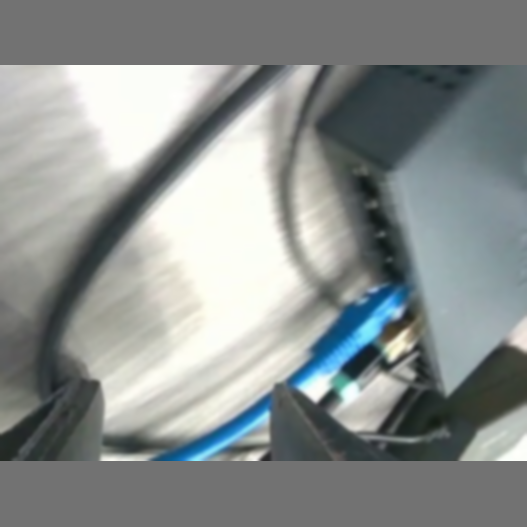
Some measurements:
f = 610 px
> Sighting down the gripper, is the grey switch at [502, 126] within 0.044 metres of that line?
No.
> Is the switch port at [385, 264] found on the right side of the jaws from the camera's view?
Yes.
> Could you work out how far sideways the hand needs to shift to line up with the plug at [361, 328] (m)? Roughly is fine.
Looks like 0.05 metres right.
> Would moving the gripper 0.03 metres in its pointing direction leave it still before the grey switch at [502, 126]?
Yes.
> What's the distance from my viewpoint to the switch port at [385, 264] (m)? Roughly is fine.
It's about 0.18 metres away.
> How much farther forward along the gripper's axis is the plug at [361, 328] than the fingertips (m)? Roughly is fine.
0.03 metres more.
